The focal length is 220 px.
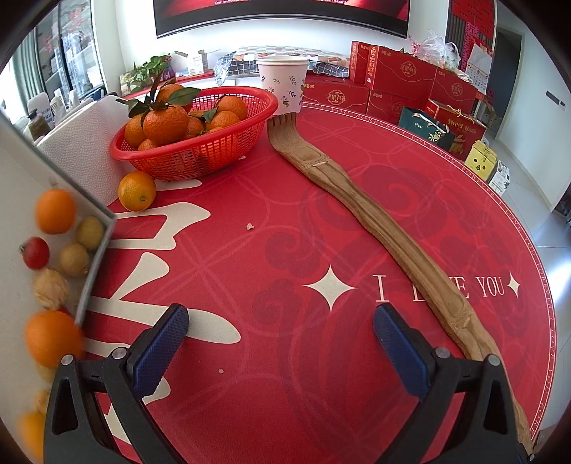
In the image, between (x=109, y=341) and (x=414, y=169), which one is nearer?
(x=109, y=341)

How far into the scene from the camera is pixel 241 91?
21.1 centimetres

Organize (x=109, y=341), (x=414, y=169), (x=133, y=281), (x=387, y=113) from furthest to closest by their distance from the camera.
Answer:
1. (x=387, y=113)
2. (x=414, y=169)
3. (x=133, y=281)
4. (x=109, y=341)

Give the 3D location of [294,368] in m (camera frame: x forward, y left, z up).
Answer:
(0.096, -0.007, -0.062)

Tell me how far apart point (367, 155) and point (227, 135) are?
0.485 feet

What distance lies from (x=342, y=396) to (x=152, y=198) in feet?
0.62

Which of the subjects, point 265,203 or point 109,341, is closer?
point 109,341

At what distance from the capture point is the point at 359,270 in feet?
0.42

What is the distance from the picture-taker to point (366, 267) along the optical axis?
0.424 ft

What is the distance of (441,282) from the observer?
0.367 feet

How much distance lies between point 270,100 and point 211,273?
16.1 cm

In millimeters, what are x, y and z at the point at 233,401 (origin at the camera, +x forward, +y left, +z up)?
(86, 23, -77)

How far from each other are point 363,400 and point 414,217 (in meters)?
0.14

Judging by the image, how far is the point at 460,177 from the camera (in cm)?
20.1

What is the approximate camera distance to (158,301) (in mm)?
116

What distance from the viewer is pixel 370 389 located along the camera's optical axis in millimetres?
87

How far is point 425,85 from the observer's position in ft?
2.66

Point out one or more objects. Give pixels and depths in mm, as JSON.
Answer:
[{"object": "red basket", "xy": [228, 150], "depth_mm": 159}, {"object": "white tray", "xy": [102, 246], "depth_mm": 117}, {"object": "wooden back scratcher", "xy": [389, 236], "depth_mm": 134}, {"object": "round red table", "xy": [286, 410], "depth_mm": 83}]
